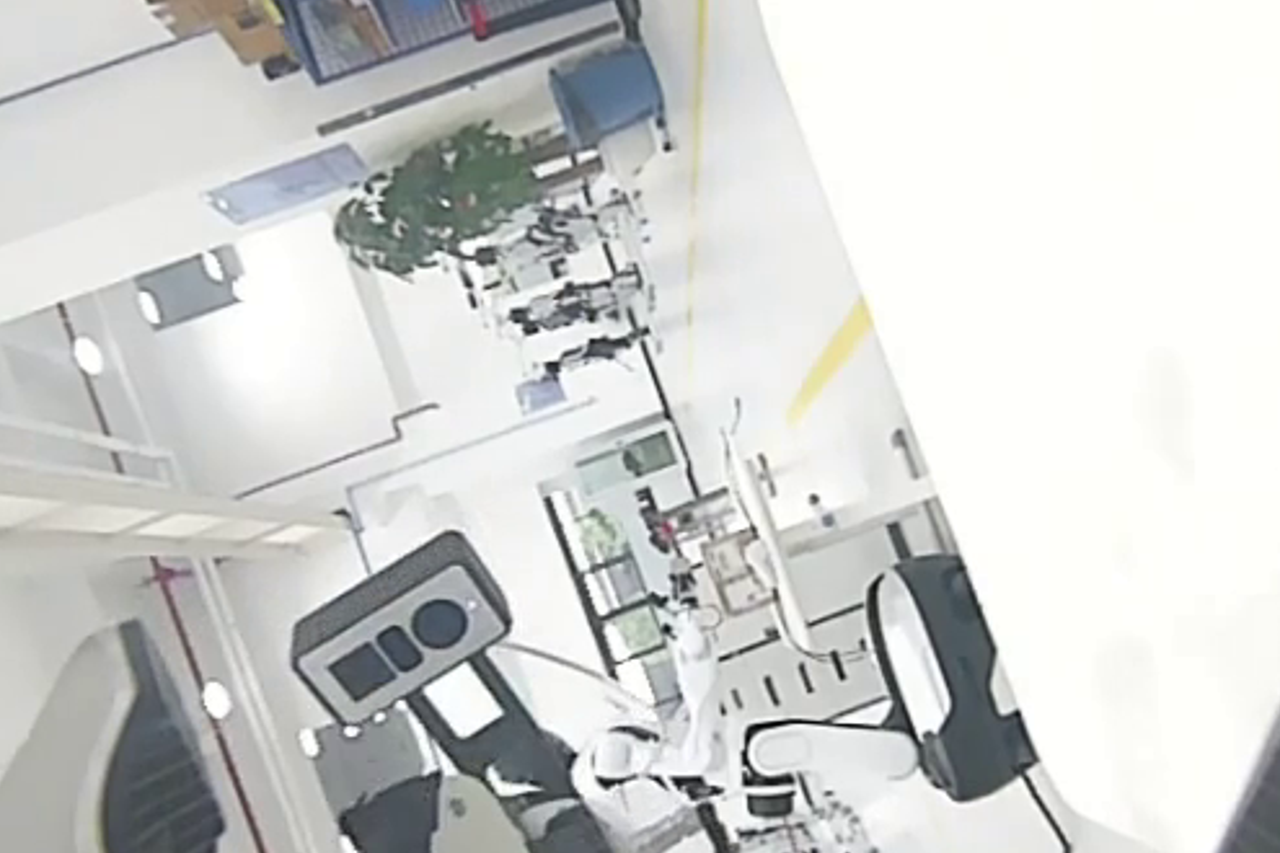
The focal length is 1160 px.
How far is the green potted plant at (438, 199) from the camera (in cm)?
638.0
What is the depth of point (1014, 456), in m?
0.59
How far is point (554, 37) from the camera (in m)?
5.52
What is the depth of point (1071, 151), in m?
0.41
